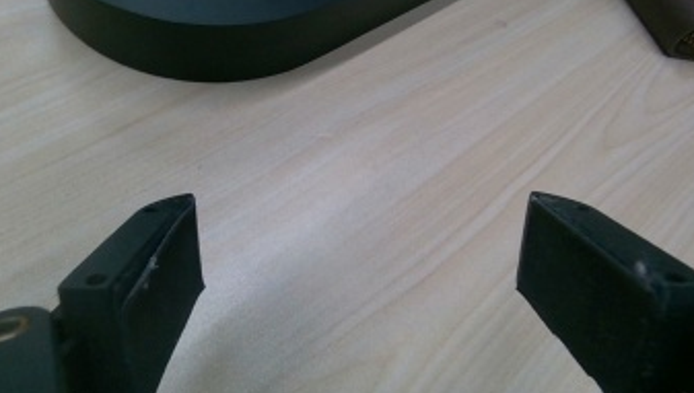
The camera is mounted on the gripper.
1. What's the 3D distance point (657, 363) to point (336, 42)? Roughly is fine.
17 cm
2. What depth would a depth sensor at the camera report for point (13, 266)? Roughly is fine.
13 cm
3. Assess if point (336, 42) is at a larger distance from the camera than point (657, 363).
Yes
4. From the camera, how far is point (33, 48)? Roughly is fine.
17 cm
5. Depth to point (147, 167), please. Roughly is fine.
16 cm
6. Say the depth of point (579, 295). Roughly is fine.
8 cm
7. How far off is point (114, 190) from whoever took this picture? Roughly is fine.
15 cm
